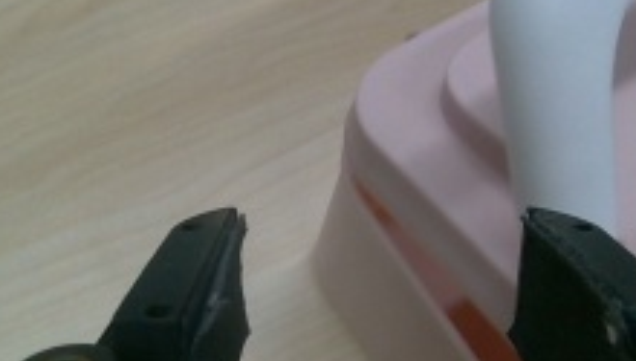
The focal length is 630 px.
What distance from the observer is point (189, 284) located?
0.263ft

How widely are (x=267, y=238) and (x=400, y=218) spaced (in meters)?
0.136

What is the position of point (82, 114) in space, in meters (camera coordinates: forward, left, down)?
(0.313, 0.117, -0.033)

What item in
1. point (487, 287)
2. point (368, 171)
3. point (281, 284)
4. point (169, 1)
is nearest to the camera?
point (487, 287)

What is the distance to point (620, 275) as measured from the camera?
8.0cm

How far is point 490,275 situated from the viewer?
14.9cm

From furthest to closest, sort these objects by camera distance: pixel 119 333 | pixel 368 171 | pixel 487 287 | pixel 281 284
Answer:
pixel 281 284 → pixel 368 171 → pixel 487 287 → pixel 119 333

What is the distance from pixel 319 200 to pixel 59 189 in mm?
125

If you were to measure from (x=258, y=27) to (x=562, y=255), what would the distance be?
11.10 inches

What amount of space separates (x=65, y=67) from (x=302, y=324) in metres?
0.176

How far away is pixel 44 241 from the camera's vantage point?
28.8cm

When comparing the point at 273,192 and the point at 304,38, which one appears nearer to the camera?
the point at 273,192

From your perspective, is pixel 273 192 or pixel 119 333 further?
pixel 273 192

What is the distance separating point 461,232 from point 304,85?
195mm

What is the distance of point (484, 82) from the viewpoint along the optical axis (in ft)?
0.564

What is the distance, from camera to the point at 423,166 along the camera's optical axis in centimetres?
16.6

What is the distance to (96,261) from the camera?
28.8 centimetres

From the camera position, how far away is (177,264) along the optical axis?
0.085m

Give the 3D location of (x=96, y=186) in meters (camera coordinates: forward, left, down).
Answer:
(0.301, 0.106, 0.003)

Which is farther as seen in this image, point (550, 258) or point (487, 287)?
point (487, 287)

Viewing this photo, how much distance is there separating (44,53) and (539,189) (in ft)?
0.907

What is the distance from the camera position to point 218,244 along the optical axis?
0.091m

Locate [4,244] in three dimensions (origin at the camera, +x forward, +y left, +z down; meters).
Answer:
(0.285, 0.143, 0.029)
